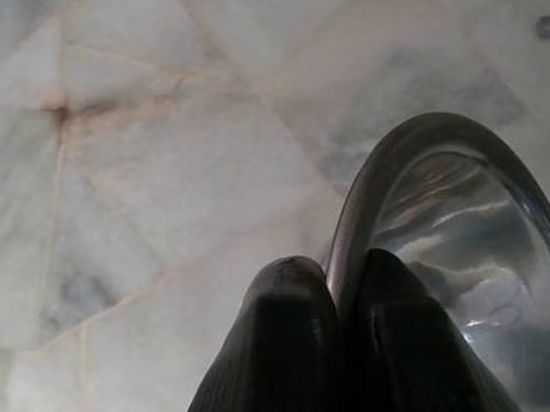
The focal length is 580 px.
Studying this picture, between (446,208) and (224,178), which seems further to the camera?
(224,178)

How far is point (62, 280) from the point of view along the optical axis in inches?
29.17

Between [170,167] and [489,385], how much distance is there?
0.71 metres

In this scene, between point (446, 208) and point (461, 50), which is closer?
point (446, 208)

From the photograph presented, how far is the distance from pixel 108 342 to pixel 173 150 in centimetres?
25.8

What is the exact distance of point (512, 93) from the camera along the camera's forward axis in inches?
29.67

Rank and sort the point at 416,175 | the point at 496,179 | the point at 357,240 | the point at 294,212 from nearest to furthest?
the point at 357,240
the point at 416,175
the point at 496,179
the point at 294,212

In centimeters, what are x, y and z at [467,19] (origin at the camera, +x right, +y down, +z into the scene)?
(26.1, -25.4, 78.8)

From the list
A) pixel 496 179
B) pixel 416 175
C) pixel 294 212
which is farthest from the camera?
pixel 294 212

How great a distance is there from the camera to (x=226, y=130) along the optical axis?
75.6cm

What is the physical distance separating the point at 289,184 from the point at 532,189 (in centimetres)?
56.8

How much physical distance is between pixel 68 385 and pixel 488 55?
692 millimetres

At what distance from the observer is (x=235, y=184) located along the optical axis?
74.1 centimetres

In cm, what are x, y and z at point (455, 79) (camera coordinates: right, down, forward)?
(23.6, -16.4, 75.4)

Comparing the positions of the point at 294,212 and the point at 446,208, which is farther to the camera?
the point at 294,212

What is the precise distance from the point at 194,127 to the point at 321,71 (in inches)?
7.15

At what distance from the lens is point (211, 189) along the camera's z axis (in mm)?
742

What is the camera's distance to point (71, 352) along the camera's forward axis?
2.366 feet

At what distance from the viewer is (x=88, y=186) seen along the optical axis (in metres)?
0.76

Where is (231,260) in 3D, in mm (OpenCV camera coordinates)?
(-55, 69, 722)

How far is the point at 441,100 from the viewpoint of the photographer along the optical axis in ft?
2.44

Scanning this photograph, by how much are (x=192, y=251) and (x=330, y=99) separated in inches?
10.36

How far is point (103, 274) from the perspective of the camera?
2.415ft
